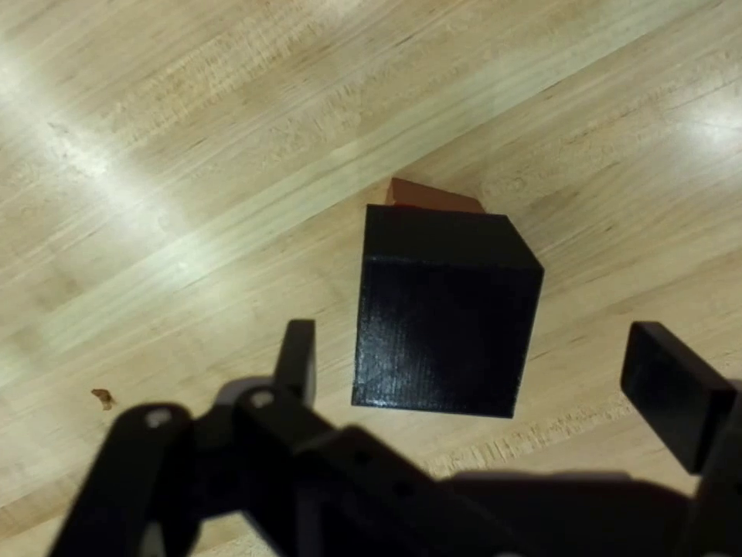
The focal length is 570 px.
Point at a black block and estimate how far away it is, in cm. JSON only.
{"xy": [450, 273], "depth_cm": 20.9}
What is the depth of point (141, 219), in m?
0.331
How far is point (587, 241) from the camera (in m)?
0.323
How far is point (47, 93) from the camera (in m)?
0.306
